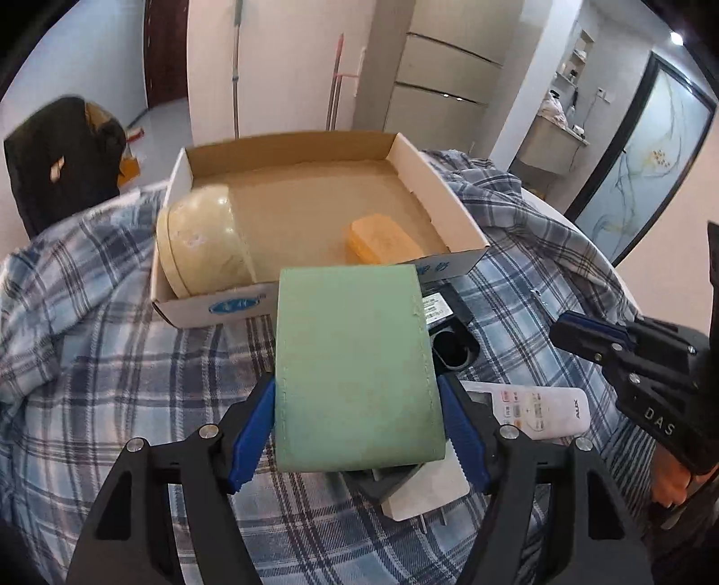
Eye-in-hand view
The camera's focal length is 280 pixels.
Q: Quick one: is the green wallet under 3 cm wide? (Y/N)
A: N
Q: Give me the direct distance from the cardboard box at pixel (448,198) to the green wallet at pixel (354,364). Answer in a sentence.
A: distance from the cardboard box to the green wallet is roughly 19.0 cm
